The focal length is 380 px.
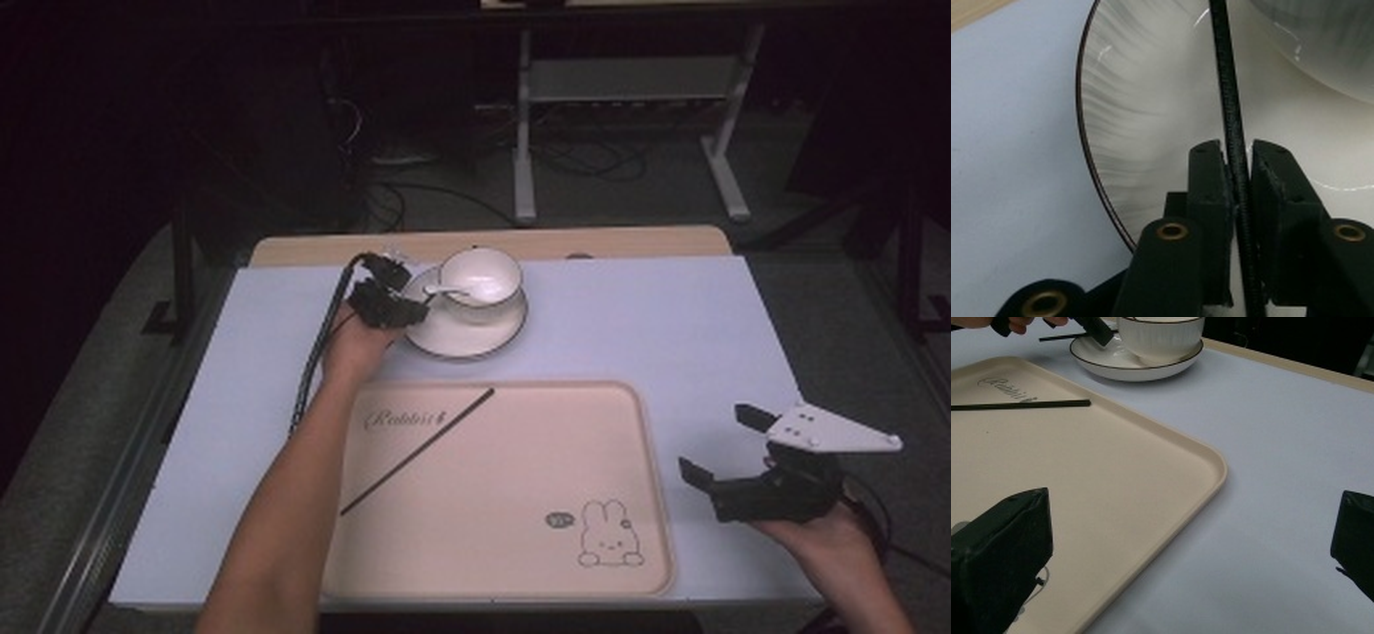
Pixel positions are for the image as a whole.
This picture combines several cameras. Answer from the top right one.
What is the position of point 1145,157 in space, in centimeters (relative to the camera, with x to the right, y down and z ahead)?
(-0.5, -0.1, 12.3)

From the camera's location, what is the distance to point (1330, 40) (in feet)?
0.270

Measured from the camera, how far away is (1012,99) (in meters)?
0.153

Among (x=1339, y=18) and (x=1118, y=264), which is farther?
(x=1118, y=264)

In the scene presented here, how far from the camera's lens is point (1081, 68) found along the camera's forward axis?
116mm

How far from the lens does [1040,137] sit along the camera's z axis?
146 millimetres

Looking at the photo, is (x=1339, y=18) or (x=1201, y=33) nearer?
(x=1339, y=18)

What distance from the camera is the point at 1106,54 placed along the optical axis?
0.124 meters

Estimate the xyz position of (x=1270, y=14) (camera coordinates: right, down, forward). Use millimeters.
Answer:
(28, -38, 95)

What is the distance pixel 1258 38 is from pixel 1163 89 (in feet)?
0.143

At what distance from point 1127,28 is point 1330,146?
82 mm

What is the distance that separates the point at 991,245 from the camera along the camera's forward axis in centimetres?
13.4

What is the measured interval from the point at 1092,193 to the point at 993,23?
90 mm

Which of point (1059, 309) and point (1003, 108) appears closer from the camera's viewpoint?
point (1059, 309)

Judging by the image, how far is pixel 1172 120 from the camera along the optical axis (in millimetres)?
132

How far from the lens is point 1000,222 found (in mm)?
136
